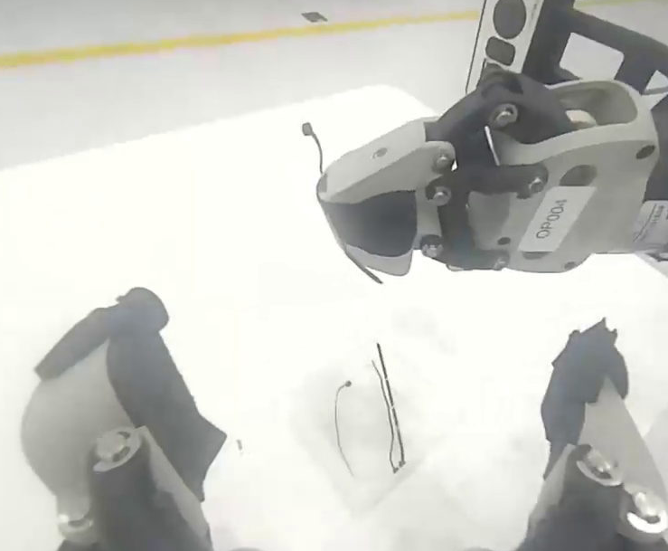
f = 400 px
Q1. Is the spot at column 61, row 202 farther from the camera than the spot at column 359, row 238?
A1. Yes.

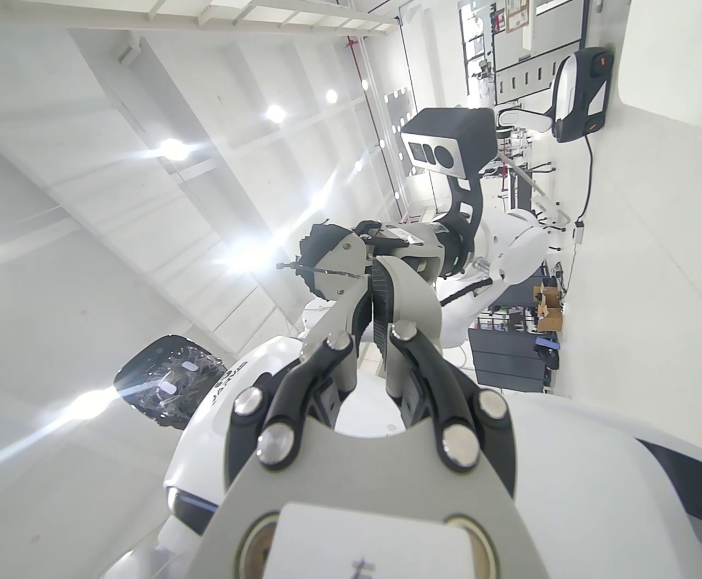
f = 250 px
Q2. Is the spot at column 460, row 489 farther from the camera than the spot at column 277, row 154?
A2. No.

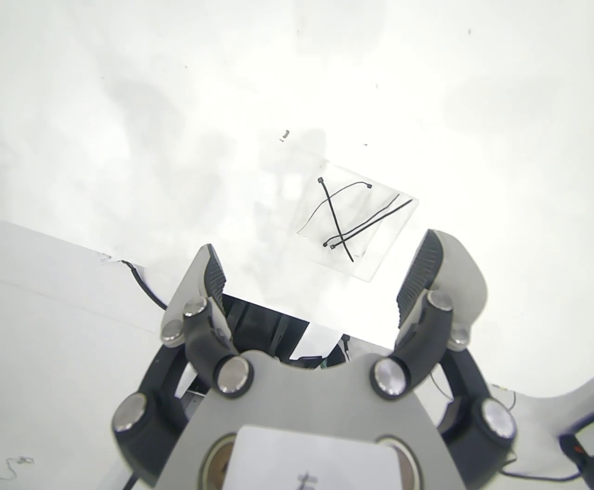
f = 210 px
Q3. Is the spot at column 461, row 15 farther from the camera than the spot at column 301, row 348?
A3. No.

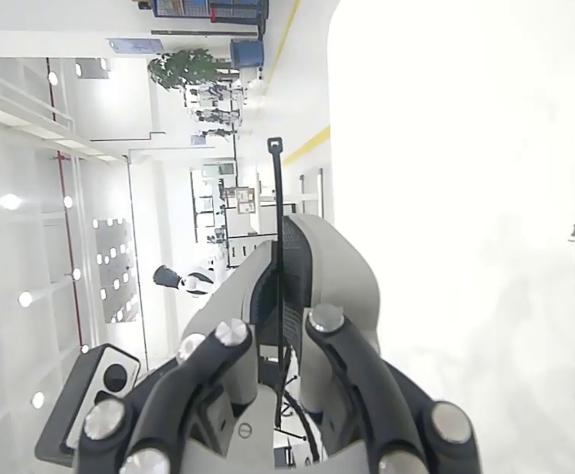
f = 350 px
Q4. Is the spot at column 272, row 397 farther from the camera than the spot at column 130, row 265?
A4. No.

